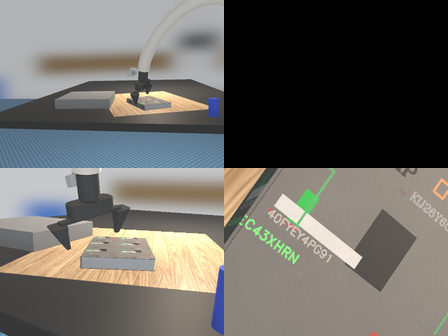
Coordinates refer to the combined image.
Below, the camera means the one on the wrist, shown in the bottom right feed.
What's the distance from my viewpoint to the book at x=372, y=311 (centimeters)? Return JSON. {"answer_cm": 13.9}
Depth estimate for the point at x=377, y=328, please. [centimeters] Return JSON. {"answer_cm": 13.9}
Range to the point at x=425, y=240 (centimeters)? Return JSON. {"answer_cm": 14.5}
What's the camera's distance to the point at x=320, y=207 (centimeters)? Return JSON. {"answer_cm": 13.2}
